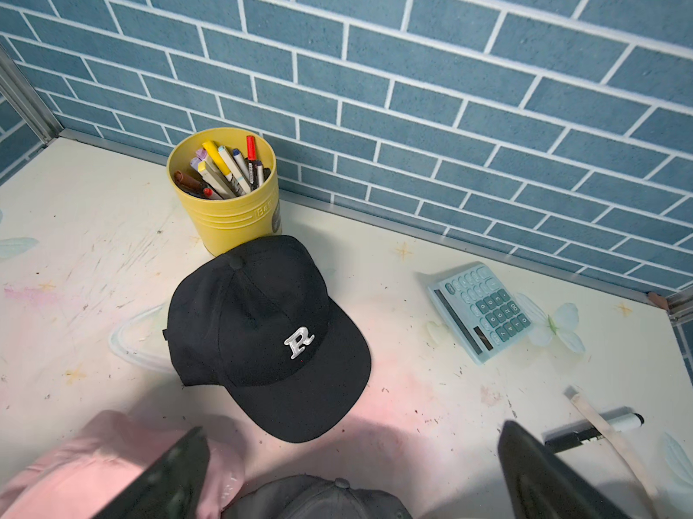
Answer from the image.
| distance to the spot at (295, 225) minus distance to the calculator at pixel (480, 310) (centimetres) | 7 |
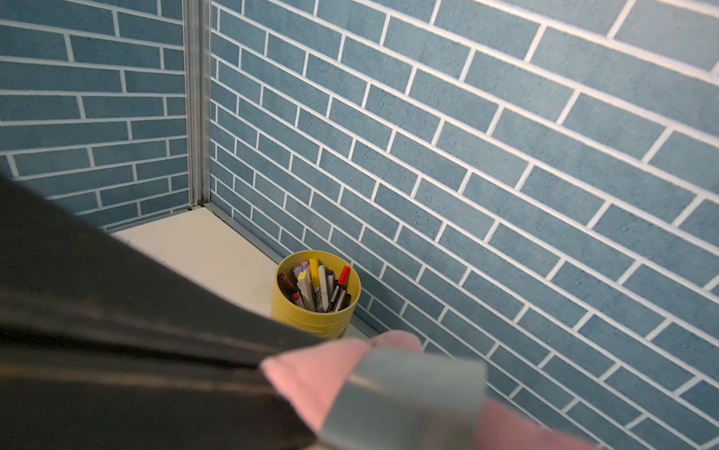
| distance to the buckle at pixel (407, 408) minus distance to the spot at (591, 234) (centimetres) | -28 |
